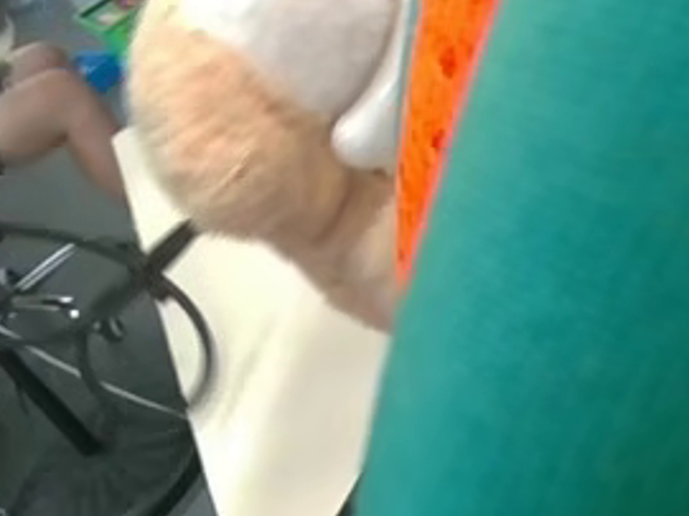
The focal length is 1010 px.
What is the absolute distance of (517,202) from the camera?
0.168 ft

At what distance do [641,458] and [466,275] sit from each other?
1.3 centimetres

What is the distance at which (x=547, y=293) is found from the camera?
4.9 cm

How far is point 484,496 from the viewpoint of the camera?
5.0cm

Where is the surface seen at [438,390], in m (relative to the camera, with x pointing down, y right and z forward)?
(0.007, 0.005, 0.053)

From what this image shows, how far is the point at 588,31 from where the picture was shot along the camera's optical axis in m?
0.051

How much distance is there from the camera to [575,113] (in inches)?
1.97

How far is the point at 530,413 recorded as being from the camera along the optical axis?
49mm

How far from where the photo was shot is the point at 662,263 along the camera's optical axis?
0.156 feet

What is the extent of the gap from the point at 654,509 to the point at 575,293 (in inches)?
0.45

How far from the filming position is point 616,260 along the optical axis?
4.8 centimetres

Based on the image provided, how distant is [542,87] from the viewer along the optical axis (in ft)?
0.170

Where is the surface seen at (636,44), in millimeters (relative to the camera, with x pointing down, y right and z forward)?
(-11, 15, 50)

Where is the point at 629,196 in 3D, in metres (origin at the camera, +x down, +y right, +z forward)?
(-0.003, 0.014, 0.048)
